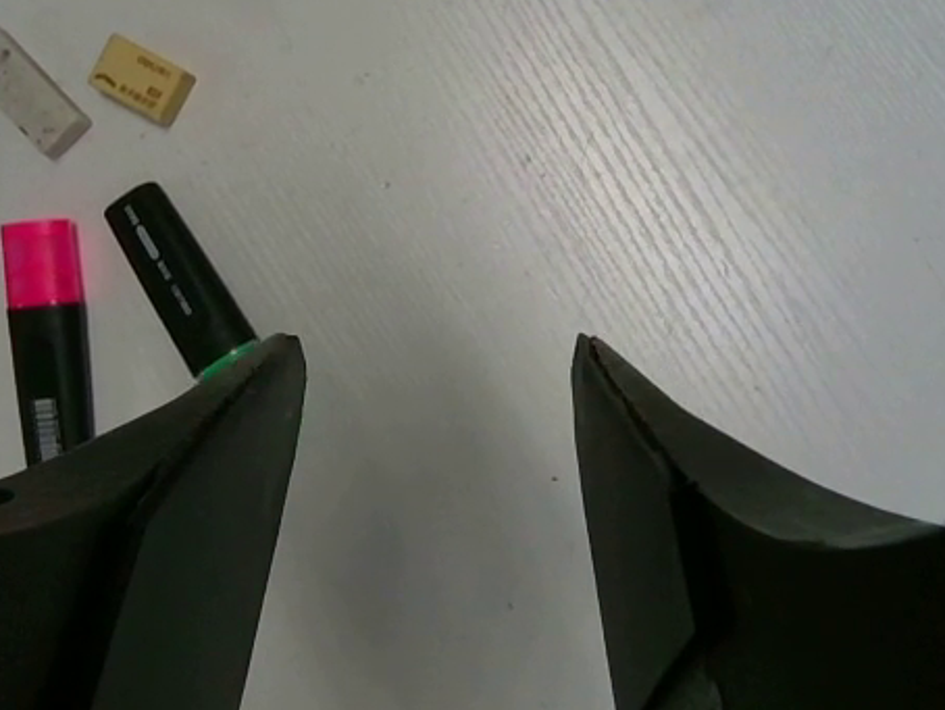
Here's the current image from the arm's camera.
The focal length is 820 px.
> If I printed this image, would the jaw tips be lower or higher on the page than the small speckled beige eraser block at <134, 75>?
lower
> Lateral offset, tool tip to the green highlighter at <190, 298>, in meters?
left: 0.097 m
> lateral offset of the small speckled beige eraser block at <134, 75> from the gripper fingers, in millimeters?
left: 121 mm
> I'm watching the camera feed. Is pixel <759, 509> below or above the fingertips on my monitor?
below
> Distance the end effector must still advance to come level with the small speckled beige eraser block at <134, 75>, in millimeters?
165 mm
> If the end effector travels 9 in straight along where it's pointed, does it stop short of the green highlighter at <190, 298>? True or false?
false
